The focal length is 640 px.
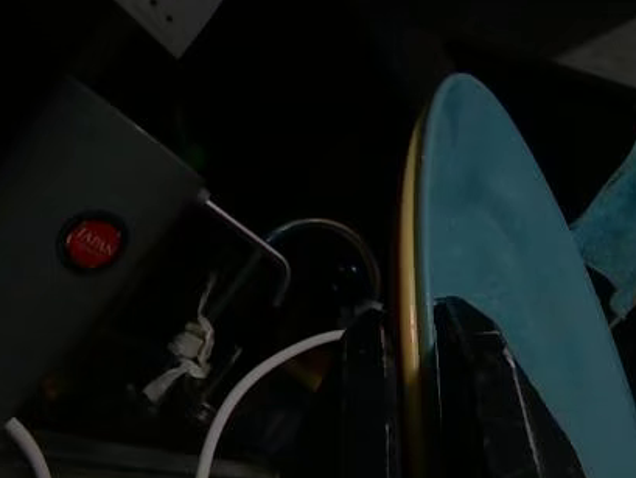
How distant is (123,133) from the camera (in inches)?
16.89

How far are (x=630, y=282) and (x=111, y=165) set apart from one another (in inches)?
21.39

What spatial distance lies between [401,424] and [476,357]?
1.3cm

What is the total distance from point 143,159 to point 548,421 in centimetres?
39.9

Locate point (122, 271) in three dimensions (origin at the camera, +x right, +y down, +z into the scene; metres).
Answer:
(-0.139, 0.023, 0.463)

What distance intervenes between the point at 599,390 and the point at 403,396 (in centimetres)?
18.4

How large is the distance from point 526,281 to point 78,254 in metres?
0.316

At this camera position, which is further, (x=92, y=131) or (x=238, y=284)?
(x=238, y=284)

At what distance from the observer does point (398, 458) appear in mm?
72

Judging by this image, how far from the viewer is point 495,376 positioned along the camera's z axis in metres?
0.080

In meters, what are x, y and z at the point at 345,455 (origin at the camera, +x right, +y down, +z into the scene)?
(0.003, 0.024, 0.070)

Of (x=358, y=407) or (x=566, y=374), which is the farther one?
(x=566, y=374)

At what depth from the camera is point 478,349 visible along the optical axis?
8.4cm

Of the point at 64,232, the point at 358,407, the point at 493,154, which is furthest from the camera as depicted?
the point at 64,232

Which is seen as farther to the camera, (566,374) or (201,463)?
(201,463)

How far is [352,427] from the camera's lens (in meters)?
0.074

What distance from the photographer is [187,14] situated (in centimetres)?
57.2

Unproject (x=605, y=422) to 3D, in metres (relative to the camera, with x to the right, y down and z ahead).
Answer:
(0.110, 0.070, 0.230)

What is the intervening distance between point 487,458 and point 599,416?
189 mm

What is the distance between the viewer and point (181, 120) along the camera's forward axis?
59.5cm

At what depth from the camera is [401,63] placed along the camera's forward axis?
0.759 metres

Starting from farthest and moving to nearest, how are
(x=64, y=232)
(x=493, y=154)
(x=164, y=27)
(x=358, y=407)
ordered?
1. (x=164, y=27)
2. (x=64, y=232)
3. (x=493, y=154)
4. (x=358, y=407)

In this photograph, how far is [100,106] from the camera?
1.395 feet
